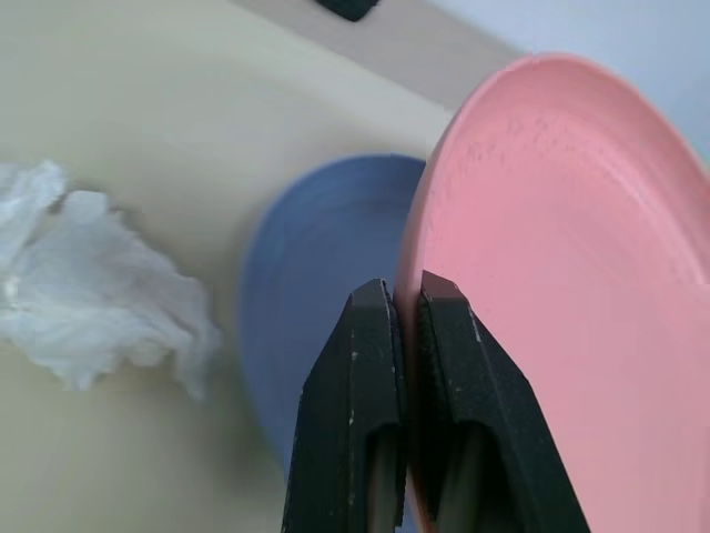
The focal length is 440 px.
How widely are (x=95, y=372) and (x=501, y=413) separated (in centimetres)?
14.6

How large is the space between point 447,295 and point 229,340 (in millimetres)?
116

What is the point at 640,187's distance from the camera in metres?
0.198

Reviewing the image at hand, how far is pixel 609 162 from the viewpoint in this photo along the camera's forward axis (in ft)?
0.619

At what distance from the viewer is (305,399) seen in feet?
0.207

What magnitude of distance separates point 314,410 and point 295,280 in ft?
0.439

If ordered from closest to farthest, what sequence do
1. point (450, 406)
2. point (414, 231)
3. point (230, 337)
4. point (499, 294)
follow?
point (450, 406) < point (414, 231) < point (499, 294) < point (230, 337)

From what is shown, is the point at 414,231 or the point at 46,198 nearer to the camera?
the point at 414,231

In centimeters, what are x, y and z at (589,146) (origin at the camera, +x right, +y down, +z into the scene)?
(9.9, -5.0, 18.0)

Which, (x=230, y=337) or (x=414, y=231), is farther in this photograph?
(x=230, y=337)

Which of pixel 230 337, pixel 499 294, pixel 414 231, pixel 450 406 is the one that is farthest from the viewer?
pixel 230 337

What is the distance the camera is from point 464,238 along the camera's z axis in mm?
130

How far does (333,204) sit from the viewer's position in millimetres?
225

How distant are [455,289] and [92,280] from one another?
14.7cm

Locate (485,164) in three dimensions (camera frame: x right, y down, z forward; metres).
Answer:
(0.044, -0.033, 0.144)

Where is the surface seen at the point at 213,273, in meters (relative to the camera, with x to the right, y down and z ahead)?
(-0.058, 0.003, 0.183)

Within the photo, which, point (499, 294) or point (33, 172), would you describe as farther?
point (33, 172)

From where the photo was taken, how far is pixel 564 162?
17.2cm

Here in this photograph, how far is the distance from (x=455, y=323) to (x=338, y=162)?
171 mm

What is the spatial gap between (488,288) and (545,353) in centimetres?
3.0

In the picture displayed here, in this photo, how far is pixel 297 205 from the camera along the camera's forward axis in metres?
0.212

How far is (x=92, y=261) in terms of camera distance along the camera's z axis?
0.170m

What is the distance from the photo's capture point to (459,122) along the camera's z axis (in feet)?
0.348
